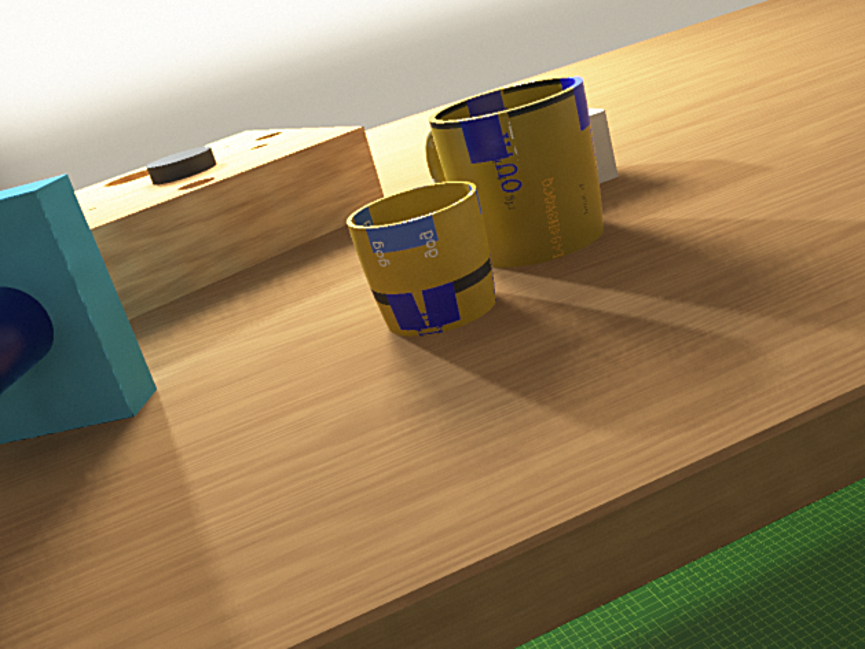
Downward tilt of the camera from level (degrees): 21°
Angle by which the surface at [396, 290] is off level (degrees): 85°
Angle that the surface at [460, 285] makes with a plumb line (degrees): 5°
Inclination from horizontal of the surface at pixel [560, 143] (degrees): 88°
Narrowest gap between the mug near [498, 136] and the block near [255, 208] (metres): 0.112 m
